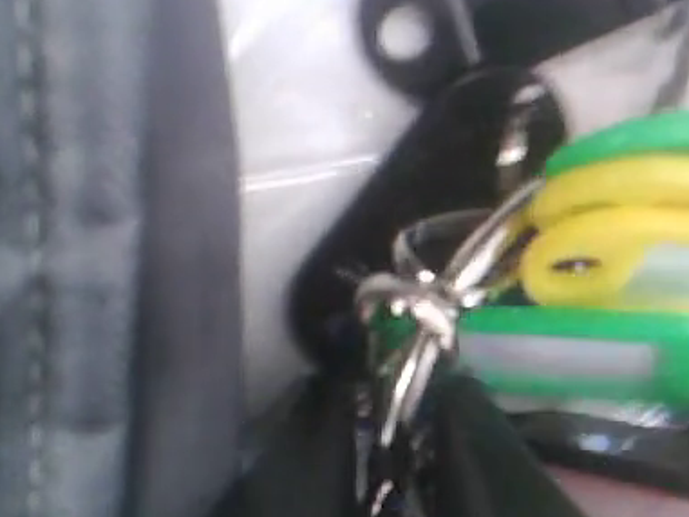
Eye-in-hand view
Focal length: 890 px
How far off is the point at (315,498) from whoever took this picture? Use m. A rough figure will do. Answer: 0.09 meters.
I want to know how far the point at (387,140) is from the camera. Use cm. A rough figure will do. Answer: 12 centimeters, roughly.
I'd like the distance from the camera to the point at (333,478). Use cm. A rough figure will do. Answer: The depth is 9 centimeters.
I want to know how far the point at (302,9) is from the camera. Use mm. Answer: About 119 millimeters.
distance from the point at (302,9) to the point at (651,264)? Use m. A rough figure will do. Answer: approx 0.06 meters
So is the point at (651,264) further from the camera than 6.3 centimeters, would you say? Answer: Yes
